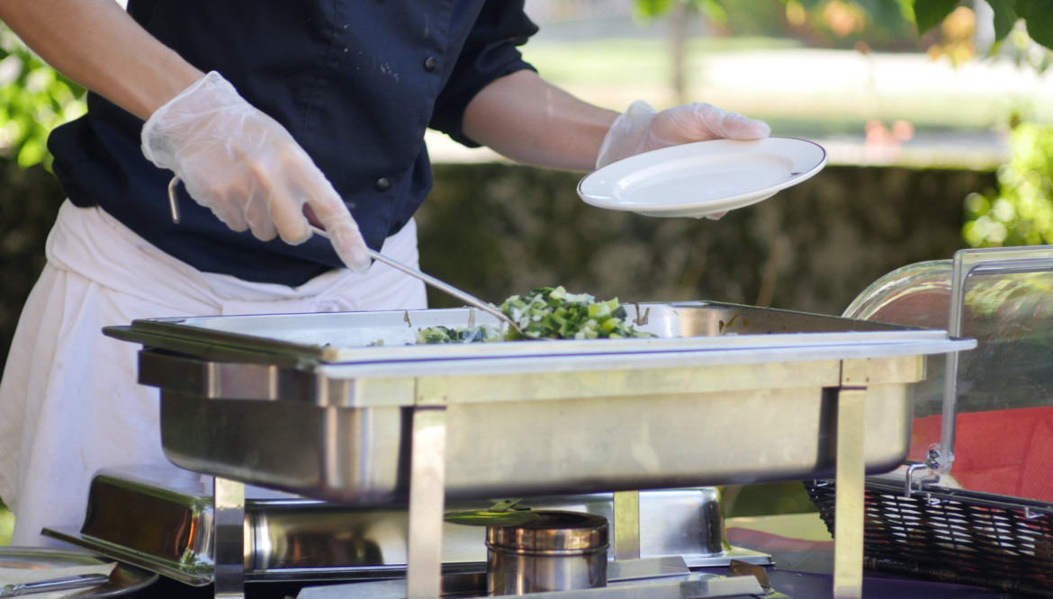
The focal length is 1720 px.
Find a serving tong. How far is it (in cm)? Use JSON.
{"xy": [386, 261], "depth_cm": 131.8}
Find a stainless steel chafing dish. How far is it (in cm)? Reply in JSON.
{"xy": [530, 403], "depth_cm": 118.2}
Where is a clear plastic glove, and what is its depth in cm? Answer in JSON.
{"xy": [247, 168], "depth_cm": 136.6}
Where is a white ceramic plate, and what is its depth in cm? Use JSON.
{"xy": [702, 177], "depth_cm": 160.9}
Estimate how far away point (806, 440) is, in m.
1.28
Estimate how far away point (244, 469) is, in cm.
121.3
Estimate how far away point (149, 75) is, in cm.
143.6
